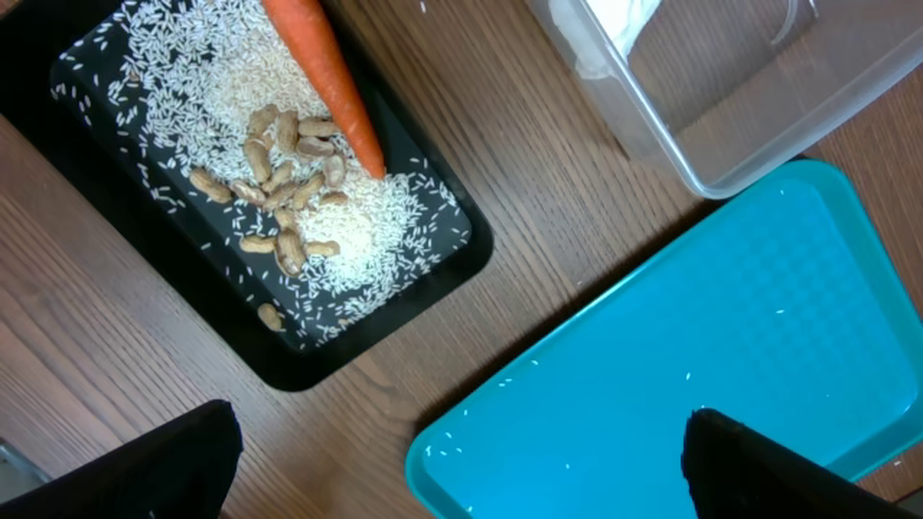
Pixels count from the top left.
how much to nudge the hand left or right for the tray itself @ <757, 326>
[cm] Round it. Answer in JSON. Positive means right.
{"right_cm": 25}
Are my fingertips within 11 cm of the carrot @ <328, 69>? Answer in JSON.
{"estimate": false}
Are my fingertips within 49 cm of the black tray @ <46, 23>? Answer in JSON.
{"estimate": true}
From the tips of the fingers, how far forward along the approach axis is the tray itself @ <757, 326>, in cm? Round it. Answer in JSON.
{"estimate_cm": 25}
